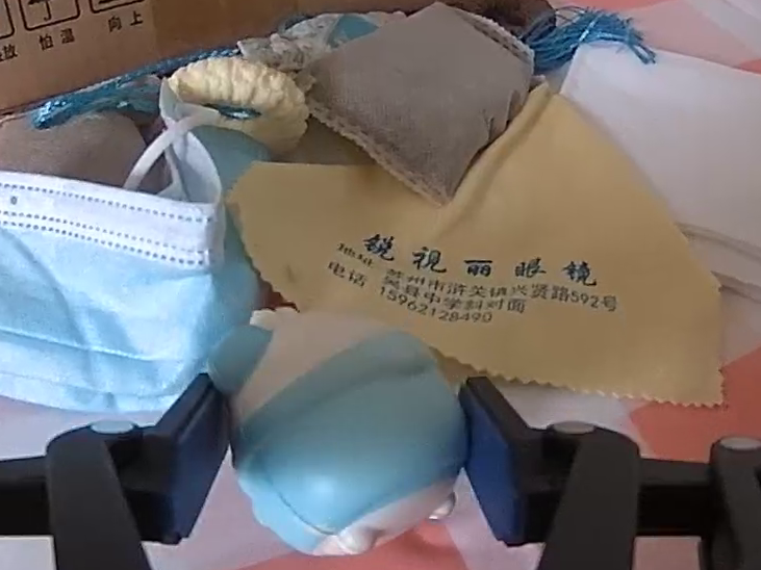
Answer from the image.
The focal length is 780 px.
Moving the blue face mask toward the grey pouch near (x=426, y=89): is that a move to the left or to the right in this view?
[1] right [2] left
1
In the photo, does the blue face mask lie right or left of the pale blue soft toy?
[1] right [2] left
2
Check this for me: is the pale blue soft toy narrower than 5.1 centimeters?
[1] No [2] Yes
2
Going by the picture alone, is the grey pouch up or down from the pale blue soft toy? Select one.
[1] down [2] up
2
